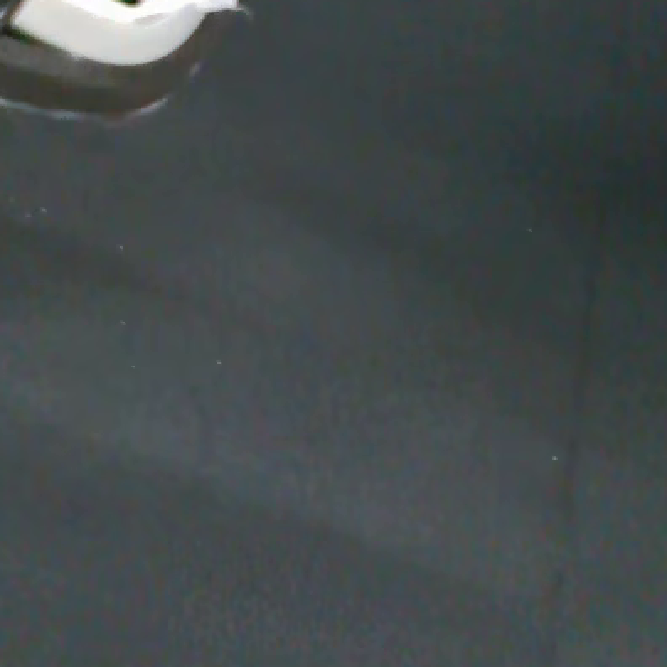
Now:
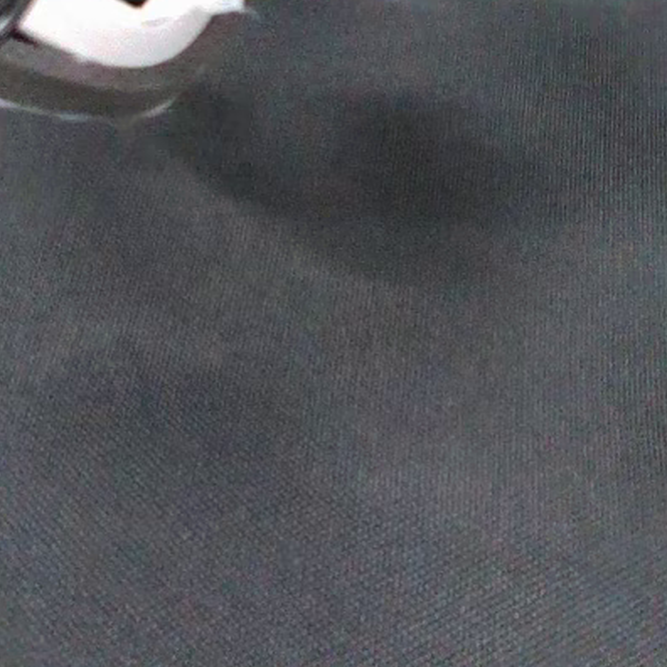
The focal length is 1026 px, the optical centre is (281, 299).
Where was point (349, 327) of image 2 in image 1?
[393, 460]
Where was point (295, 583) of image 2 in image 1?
[362, 568]
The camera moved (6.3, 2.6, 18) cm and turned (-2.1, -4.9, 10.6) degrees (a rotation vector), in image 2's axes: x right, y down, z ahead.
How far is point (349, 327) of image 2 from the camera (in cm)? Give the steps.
Same point in image 1: (393, 460)
Lens distortion: small
With the camera's turn undone = (393, 460) rotated by (2.1, 4.9, -10.6) degrees = (506, 392)
Parallax in x = 506 - 349 = 157 px
Pixels from centre = 506 - 281 = 225 px
Depth = (focal length * move right - pixels from centre * move ahead) / parallax = (1026 * 6.3 - 225 * 18) / 157 = (6463.8 - 4050) / 157 = 2413.8 / 157 = 15.4 cm
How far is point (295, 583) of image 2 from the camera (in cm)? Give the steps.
Same point in image 1: (362, 568)
Lens distortion: small
With the camera's turn undone = (362, 568) rotated by (2.1, 4.9, -10.6) degrees = (495, 504)
Parallax in x = 495 - 295 = 200 px
Pixels from centre = 495 - 281 = 214 px
Depth = (focal length * move right - pixels from centre * move ahead) / parallax = (1026 * 6.3 - 214 * 18) / 200 = (6463.8 - 3852) / 200 = 2611.8 / 200 = 13.1 cm
